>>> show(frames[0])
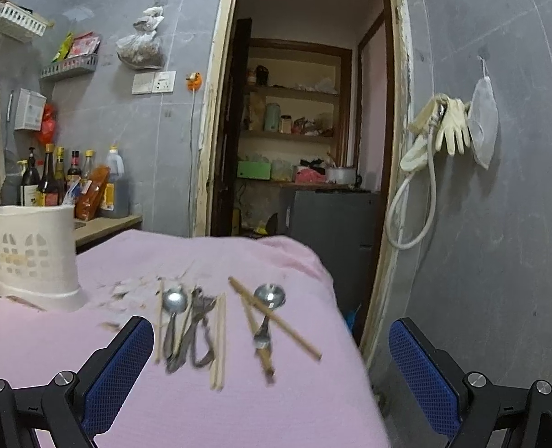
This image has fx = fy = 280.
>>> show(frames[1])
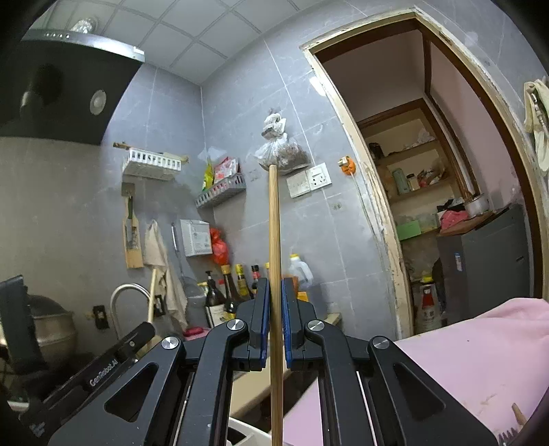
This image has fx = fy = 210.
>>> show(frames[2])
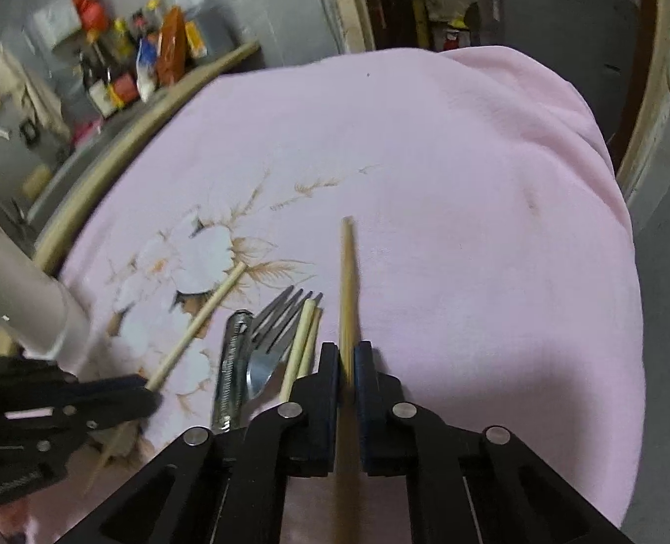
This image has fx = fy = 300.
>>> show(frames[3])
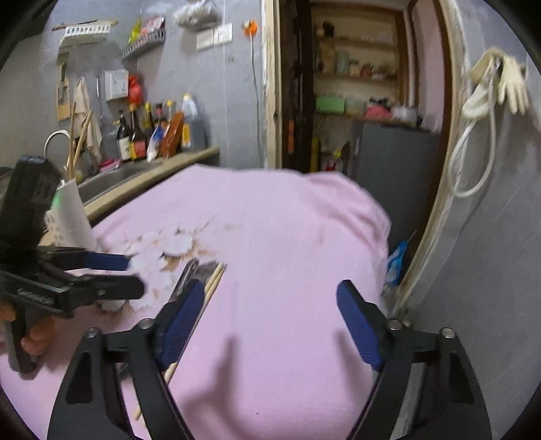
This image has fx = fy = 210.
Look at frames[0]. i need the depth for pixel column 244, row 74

1.824 meters

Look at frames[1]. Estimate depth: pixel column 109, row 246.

0.598 meters

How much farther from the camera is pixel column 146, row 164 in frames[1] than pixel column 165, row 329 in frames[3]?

0.632 meters

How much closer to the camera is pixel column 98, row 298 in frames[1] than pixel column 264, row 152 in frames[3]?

0.271 meters

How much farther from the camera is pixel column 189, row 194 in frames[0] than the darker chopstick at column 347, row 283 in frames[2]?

0.822 meters

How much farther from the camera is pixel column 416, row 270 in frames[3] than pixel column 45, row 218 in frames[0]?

0.526 meters

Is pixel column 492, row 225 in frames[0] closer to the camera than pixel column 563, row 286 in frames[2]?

No

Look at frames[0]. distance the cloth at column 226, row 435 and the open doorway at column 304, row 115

2.347 meters

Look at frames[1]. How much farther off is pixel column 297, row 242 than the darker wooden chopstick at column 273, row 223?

0.659 meters

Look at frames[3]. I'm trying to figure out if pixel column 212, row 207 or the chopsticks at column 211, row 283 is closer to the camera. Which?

The chopsticks at column 211, row 283

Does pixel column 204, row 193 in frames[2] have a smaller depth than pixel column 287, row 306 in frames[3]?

No

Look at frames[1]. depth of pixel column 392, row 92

1.546 meters

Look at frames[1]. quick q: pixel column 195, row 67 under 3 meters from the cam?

Yes

